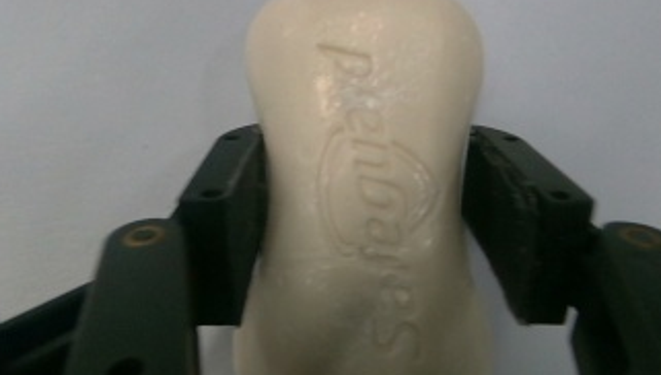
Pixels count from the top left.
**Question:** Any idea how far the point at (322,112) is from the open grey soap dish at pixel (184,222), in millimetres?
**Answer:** Not in frame

**Question:** I want to know how far the point at (42,95) is from the camera. Use millimetres.
**Answer:** Around 115 mm

